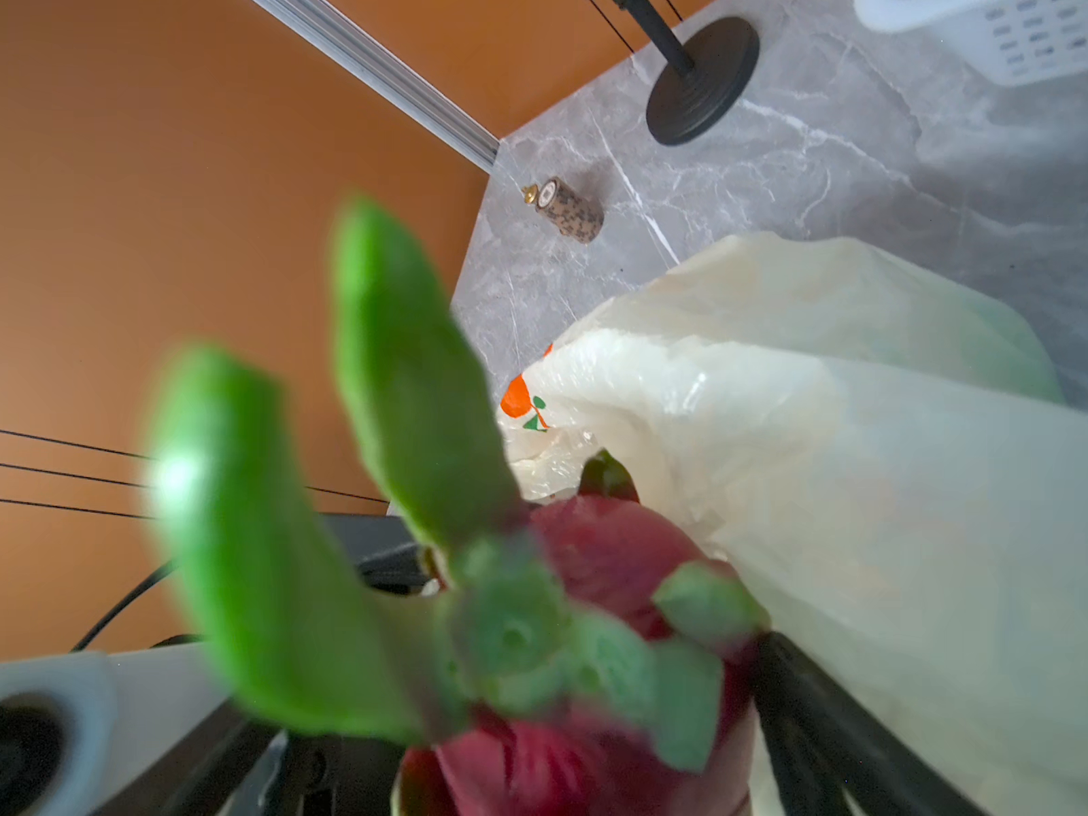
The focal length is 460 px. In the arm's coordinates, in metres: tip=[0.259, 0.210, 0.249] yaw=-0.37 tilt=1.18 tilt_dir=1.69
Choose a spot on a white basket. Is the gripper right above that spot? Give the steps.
White basket: pixel (1025, 41)
Going straight down, the gripper lands at: (885, 652)
Error right in the image ~ 0.150 m
Error up in the image ~ 0.245 m
Image right, in the arm's axes = (cos(yaw), sin(yaw)) = (cos(-0.37), sin(-0.37)) = (0.932, -0.362)
Image up, in the arm's axes = (-sin(yaw), cos(yaw)) = (0.362, 0.932)
Move = error right * image right + error up * image up = 0.150 * (0.932, -0.362) + 0.245 * (0.362, 0.932) = (0.228, 0.174) m
Goal = tip + move = (0.259, 0.210) + (0.228, 0.174) = (0.487, 0.384) m
Length of the move = sqrt(0.228**2 + 0.174**2) = 0.287 m
Lined up (within 0.02 m)? 0.287 >= 0.02, so no
